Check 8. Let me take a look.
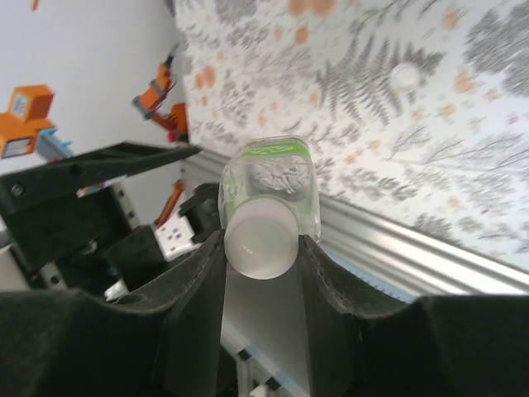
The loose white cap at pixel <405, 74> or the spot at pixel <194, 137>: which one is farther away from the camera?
spot at pixel <194, 137>
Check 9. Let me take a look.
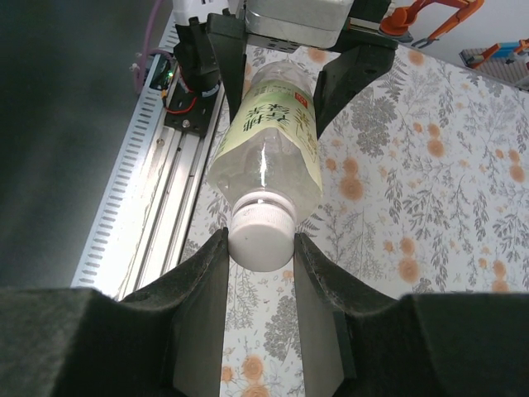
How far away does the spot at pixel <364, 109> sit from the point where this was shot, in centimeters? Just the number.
63.8
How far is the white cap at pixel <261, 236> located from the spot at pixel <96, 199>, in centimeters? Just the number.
41.9
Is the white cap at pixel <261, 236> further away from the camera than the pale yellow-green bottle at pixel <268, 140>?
No
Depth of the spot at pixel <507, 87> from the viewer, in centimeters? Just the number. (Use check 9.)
76.0
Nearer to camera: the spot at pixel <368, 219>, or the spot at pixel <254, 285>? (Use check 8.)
spot at pixel <368, 219>
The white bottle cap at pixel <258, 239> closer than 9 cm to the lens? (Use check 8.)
No
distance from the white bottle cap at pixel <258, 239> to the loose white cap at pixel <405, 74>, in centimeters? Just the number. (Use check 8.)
28.9
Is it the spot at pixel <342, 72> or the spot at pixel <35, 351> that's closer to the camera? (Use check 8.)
spot at pixel <35, 351>
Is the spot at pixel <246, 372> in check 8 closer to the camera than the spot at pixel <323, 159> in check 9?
No
